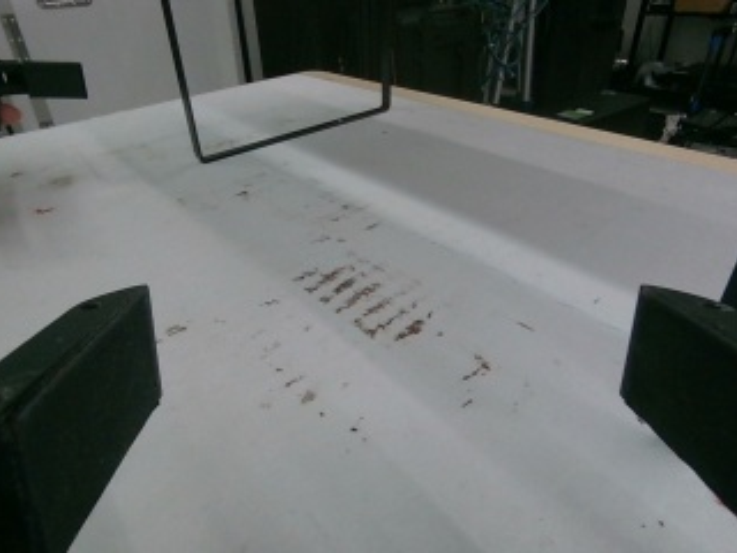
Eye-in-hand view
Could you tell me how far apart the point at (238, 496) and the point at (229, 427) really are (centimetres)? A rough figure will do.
About 3 cm

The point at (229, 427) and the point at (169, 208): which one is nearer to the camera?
The point at (229, 427)

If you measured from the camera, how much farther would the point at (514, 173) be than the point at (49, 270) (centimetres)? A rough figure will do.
About 9 cm

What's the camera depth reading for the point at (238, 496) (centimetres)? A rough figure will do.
About 15 cm

